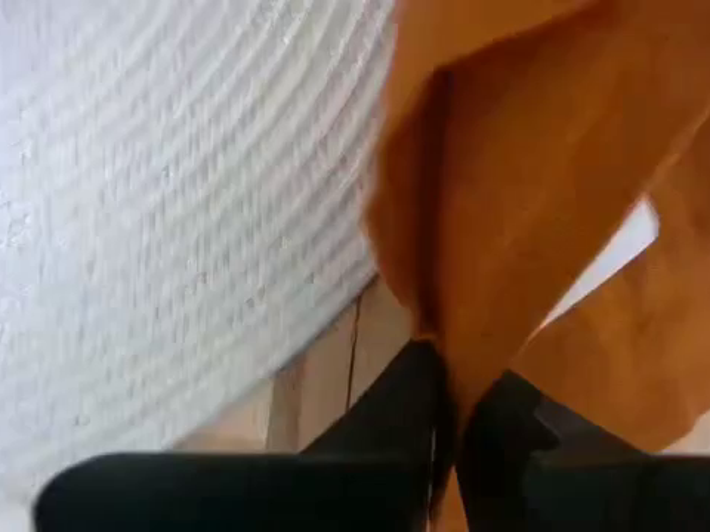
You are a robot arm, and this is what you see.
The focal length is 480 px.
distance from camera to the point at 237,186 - 11.1 cm
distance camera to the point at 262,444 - 11.5 cm
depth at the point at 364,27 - 11.1 cm
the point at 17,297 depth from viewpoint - 10.9 cm
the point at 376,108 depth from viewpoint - 11.2 cm
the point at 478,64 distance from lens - 10.9 cm
